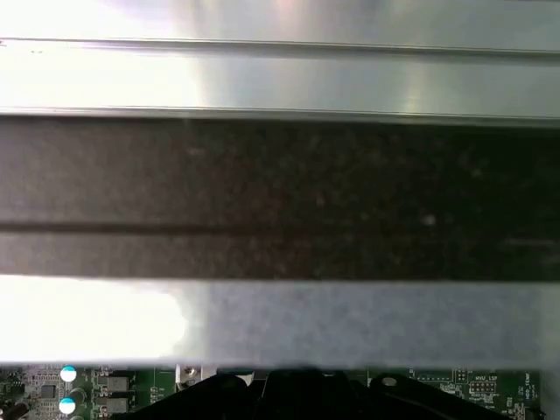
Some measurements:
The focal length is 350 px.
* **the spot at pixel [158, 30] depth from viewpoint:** 19.5cm
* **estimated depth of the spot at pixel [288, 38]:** 19.6cm
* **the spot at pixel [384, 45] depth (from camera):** 19.6cm
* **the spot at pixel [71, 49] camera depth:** 19.5cm
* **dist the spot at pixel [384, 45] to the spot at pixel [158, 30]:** 12.9cm
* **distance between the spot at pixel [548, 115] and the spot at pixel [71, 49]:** 27.5cm
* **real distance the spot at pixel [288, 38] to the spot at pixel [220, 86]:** 4.7cm
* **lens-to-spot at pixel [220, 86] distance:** 19.7cm
